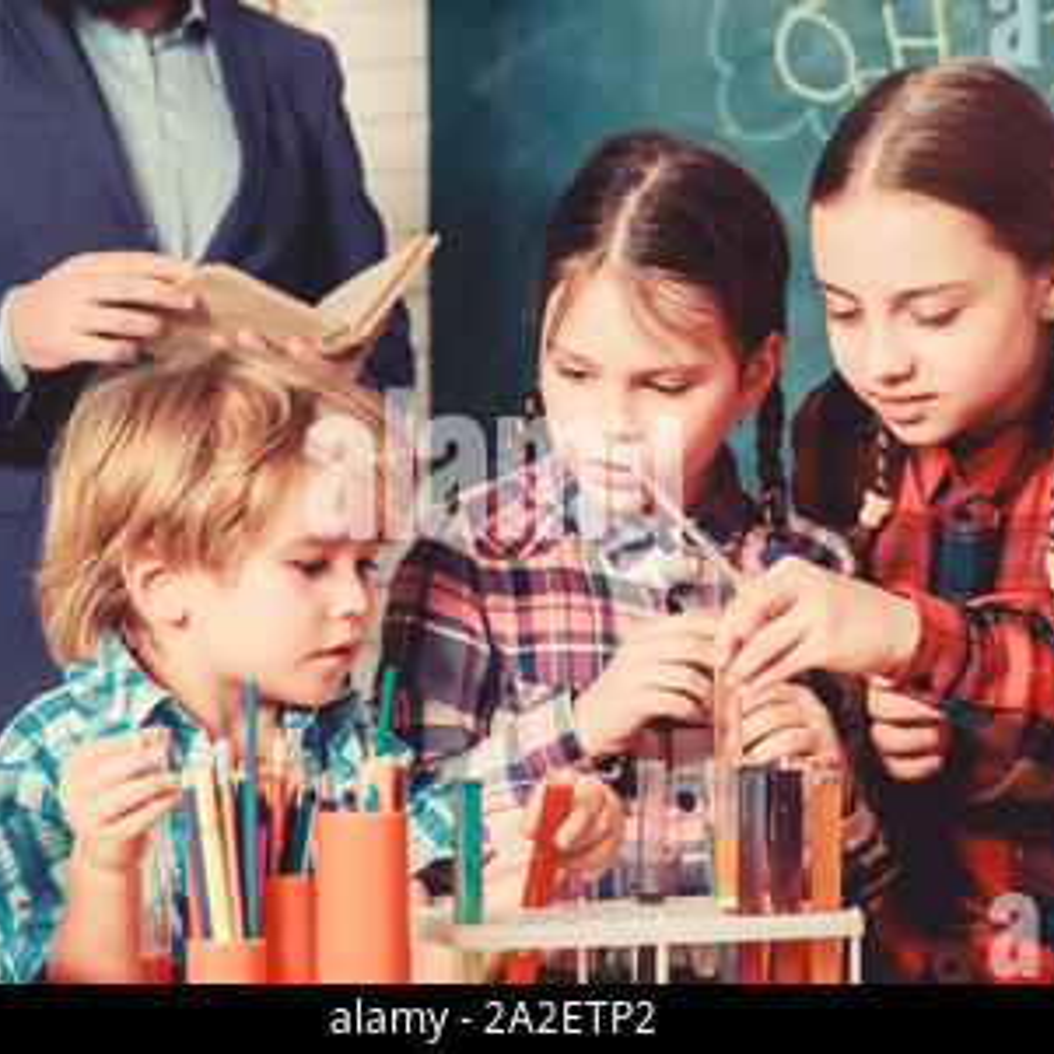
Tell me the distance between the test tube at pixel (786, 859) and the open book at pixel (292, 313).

roughly 0.50 m

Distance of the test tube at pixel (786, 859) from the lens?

roughly 1.73 m

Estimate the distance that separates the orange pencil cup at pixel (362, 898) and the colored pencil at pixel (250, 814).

roughly 0.07 m

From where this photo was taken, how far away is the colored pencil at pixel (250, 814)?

roughly 1.57 m

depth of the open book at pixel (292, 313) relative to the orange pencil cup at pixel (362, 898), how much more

roughly 0.39 m

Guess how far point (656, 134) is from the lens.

roughly 2.19 m

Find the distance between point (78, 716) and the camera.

roughly 1.88 m

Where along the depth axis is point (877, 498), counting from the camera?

roughly 2.14 m

